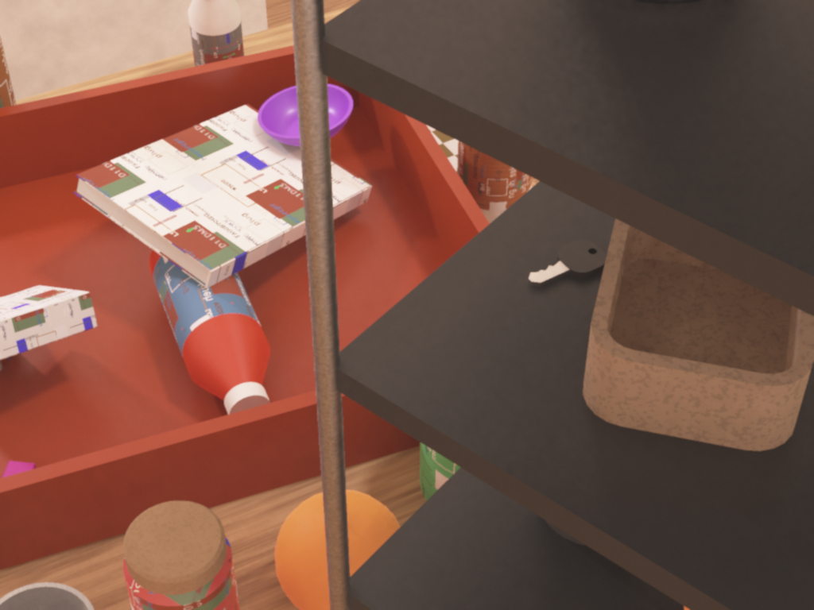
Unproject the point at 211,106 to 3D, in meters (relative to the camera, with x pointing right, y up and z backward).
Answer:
(-0.168, 0.172, -1.252)

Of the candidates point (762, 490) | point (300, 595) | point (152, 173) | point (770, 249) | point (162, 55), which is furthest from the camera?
point (162, 55)

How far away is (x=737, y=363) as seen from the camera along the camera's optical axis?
613mm

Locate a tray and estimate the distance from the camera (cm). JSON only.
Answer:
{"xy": [695, 326], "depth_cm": 62.9}

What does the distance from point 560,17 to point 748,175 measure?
10.1 cm

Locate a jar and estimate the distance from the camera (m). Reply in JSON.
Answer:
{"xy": [179, 560], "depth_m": 0.782}

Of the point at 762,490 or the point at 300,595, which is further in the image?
the point at 300,595

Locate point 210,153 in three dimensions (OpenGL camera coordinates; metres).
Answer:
(-0.157, 0.121, -1.158)

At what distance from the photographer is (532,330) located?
631 mm

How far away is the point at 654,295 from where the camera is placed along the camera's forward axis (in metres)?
0.643

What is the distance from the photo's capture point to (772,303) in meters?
0.639

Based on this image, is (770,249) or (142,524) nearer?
(770,249)

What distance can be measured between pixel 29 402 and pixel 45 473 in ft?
0.495

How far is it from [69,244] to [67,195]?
62 mm

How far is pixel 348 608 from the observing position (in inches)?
29.17

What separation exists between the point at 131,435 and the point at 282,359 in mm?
127

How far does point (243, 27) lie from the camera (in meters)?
1.783

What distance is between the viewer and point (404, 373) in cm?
61.3

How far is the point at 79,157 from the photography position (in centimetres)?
123.7
